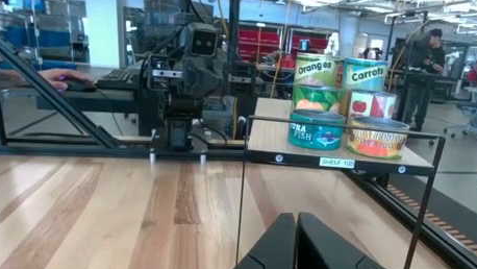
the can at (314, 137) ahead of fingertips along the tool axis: 26.0 centimetres
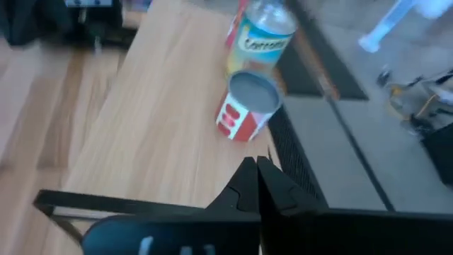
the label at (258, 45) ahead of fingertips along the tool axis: 19.7 centimetres
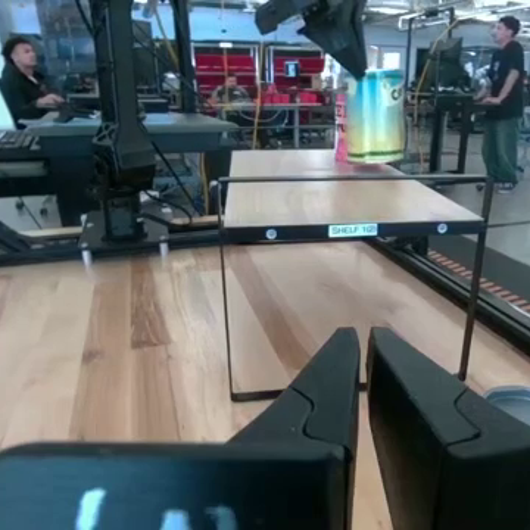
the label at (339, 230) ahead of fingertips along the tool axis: 24.1 centimetres
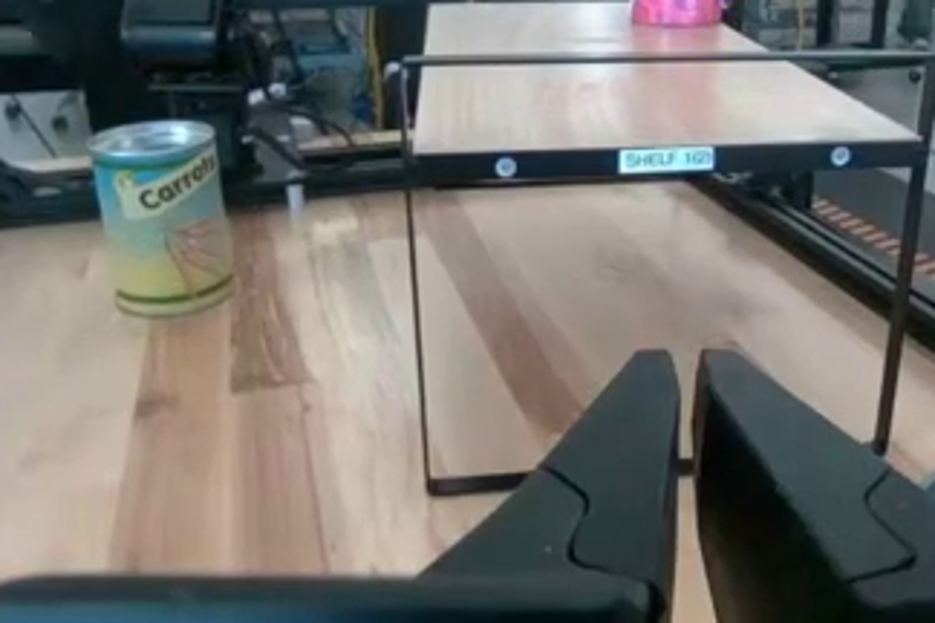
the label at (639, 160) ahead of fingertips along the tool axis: 24.1 centimetres
